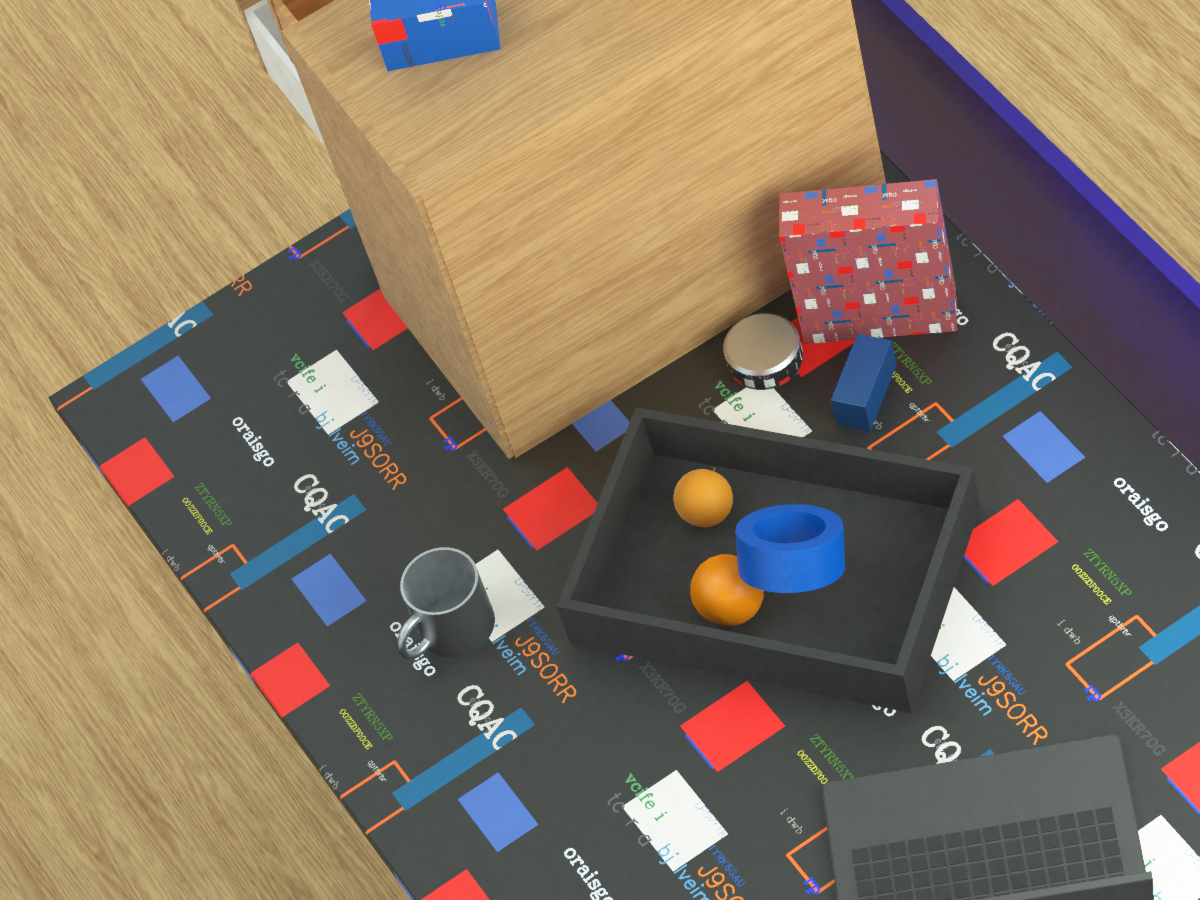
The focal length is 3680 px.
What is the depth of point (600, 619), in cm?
384.2
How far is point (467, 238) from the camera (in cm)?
376.7
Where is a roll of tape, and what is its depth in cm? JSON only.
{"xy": [790, 548], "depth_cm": 375.6}
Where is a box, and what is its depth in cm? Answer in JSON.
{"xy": [433, 30], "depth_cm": 374.6}
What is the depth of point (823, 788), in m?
3.74
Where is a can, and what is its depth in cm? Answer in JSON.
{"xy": [763, 351], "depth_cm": 403.9}
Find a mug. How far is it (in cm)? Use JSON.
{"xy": [445, 605], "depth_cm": 396.4}
